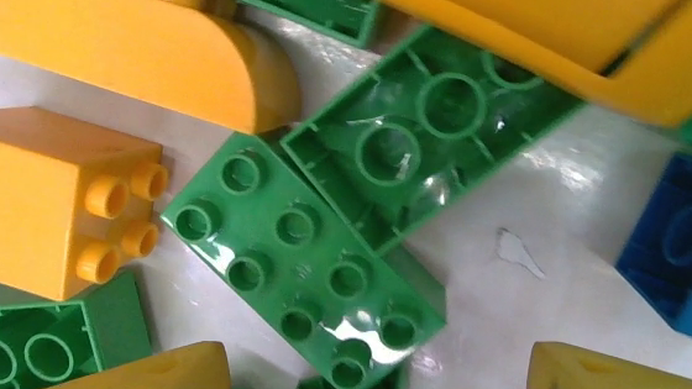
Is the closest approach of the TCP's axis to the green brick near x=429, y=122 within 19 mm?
No.

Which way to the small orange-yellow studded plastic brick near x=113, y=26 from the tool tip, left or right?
Left.

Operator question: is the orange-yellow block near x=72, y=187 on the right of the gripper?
No.

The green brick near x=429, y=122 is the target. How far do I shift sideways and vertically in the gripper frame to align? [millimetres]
10 mm right / 41 mm up.

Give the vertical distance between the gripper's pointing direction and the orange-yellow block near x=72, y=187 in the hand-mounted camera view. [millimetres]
29 mm up.

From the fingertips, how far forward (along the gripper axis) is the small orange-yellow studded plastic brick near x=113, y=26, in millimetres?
25 mm.

